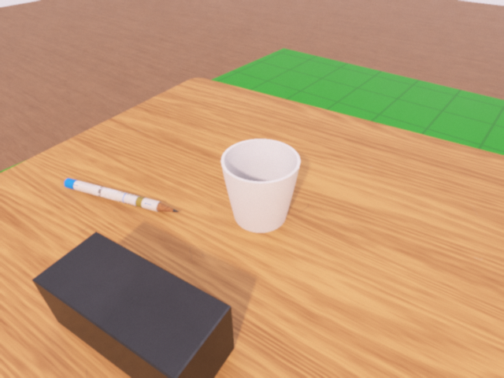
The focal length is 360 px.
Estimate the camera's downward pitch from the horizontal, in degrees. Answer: 39°
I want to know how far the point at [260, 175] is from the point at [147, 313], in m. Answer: 0.155 m
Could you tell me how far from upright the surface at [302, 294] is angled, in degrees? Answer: 90°
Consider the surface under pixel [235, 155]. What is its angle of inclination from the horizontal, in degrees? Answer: 84°
